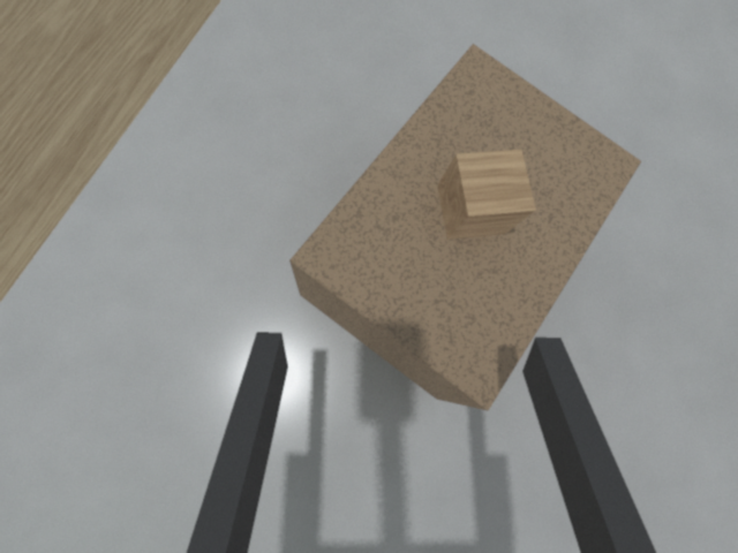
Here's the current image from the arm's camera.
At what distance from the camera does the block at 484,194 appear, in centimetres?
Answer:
~16.3 centimetres.
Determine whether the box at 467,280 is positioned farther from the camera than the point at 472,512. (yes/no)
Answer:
No.
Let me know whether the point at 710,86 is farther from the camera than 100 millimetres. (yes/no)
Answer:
Yes.
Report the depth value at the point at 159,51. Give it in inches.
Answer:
~39.6 inches.
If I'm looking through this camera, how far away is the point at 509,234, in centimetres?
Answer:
~19.2 centimetres.
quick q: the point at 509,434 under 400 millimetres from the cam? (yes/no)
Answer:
Yes.
